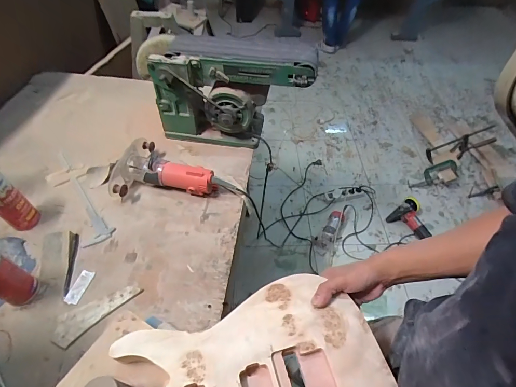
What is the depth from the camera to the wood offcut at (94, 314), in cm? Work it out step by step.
Edges: (54, 344), (132, 286)
Real span across the view ≈ 20.6 cm
Apparent span = sqrt((132 - 54)^2 + (344 - 286)^2) = 97 px
Focal length ≈ 300 px
Depth = focal length * real span / apparent span = 300 * 20.6 / 97 = 63.7 cm
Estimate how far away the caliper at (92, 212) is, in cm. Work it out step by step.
Edges: (61, 152), (85, 247)
Real span across the view ≈ 26.4 cm
Apparent span = sqrt((85 - 61)^2 + (247 - 152)^2) = 98 px
Depth = focal length * real span / apparent span = 300 * 26.4 / 98 = 80.8 cm
